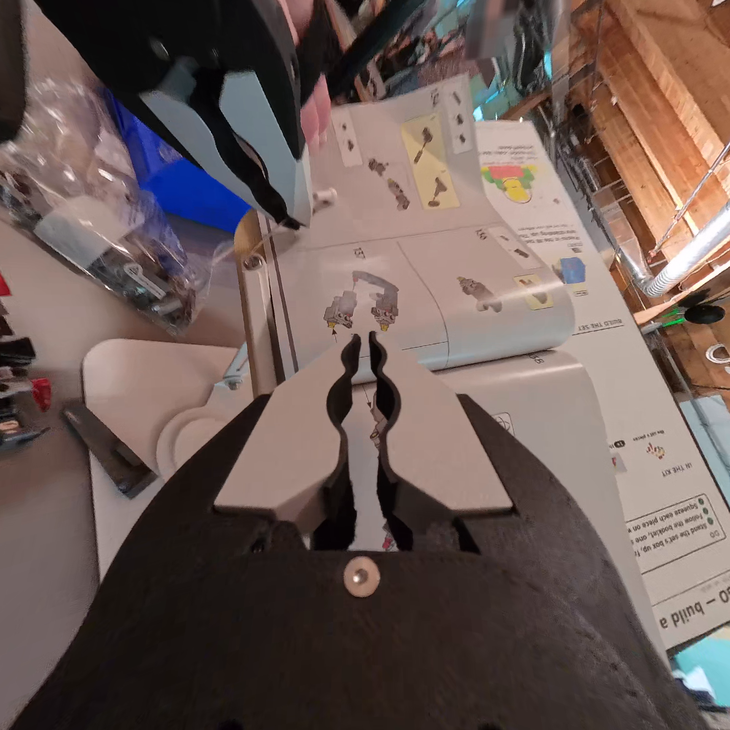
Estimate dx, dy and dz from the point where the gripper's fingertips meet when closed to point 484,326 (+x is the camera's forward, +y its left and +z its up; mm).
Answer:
(38, -74, 9)

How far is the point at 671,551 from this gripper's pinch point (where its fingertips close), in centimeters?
24.9

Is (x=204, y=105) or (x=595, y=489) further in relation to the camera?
(x=595, y=489)

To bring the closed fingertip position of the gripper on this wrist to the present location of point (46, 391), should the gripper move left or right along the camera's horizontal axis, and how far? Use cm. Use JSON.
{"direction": "left", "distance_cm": 20.2}

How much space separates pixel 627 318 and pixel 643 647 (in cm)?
28.6

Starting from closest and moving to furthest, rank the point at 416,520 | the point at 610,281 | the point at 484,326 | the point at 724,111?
the point at 416,520 < the point at 484,326 < the point at 610,281 < the point at 724,111

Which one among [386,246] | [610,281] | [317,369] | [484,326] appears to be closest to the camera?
[317,369]

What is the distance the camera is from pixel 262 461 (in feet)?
0.240

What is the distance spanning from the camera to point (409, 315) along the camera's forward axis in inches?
7.31

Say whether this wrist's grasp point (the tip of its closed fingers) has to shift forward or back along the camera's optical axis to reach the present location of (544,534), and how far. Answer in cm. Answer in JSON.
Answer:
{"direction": "back", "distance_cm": 9.3}

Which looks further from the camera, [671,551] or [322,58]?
[671,551]

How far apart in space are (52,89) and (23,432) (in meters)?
0.339

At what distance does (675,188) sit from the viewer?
414.4 centimetres

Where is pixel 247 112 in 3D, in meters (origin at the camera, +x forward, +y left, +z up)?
(0.137, 0.052, 0.113)

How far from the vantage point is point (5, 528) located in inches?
7.61

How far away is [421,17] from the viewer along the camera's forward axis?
282.3 centimetres

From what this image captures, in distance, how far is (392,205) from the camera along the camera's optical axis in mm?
244

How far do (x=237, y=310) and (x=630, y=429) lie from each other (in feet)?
1.375

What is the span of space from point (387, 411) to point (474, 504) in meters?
0.046

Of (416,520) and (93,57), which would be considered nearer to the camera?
(416,520)

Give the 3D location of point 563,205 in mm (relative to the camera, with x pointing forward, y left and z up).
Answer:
(287, -186, 150)

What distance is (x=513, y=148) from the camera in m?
0.299

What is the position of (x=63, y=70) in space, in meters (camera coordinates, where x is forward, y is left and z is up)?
(0.323, 0.318, 0.311)

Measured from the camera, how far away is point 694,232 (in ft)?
13.263

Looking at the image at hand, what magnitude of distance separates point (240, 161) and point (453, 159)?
179 millimetres

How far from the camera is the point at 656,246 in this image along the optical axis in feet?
14.934

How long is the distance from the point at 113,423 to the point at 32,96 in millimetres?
310
